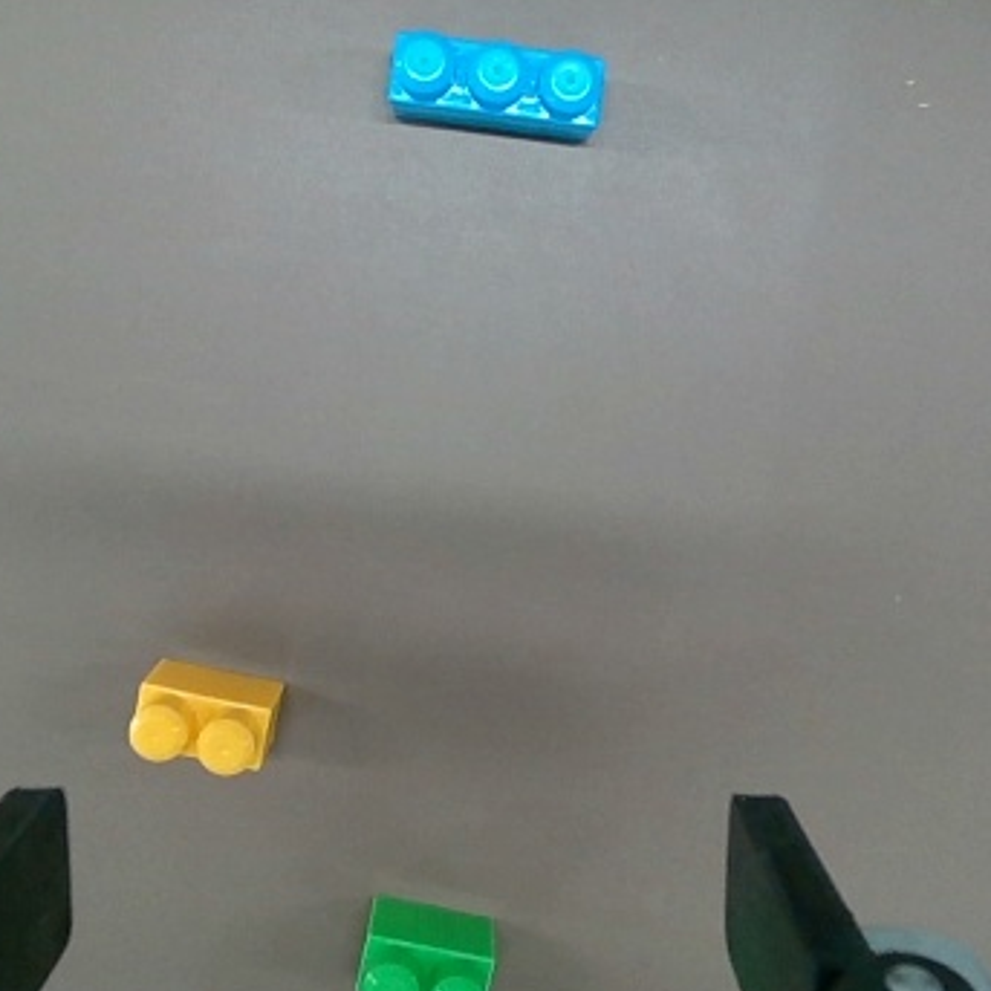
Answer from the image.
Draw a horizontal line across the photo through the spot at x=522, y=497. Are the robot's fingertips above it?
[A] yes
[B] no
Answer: [B] no
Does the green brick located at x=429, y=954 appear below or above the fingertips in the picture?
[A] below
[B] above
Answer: [A] below
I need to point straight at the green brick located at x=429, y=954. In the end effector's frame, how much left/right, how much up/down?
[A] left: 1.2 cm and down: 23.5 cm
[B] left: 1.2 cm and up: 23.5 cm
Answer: [A] left: 1.2 cm and down: 23.5 cm
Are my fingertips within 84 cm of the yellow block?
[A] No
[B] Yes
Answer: [B] Yes
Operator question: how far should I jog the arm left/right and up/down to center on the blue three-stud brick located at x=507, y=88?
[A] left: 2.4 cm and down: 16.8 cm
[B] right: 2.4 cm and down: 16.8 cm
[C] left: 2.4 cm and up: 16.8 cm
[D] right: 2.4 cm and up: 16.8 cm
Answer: [D] right: 2.4 cm and up: 16.8 cm
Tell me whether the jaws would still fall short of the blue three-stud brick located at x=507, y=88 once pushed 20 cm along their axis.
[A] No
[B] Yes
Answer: [B] Yes
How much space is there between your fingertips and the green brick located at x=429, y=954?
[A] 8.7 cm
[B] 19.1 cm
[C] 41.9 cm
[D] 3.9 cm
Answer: [C] 41.9 cm
